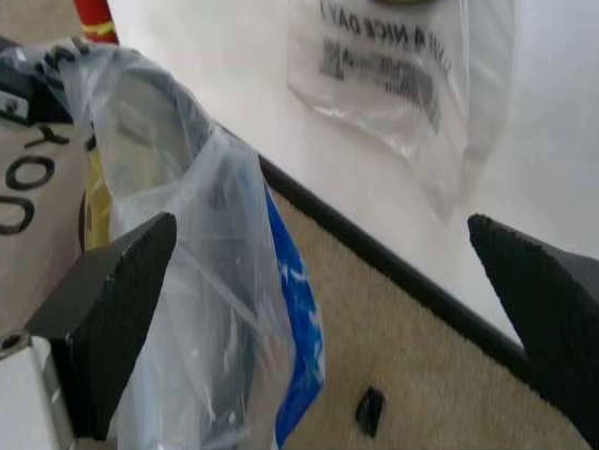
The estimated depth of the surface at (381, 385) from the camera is twenty-two inches.
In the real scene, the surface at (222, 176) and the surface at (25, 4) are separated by fifty-seven inches, point to point.
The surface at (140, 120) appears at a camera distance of eight inches.
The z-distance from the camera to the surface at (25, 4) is forty-six inches.
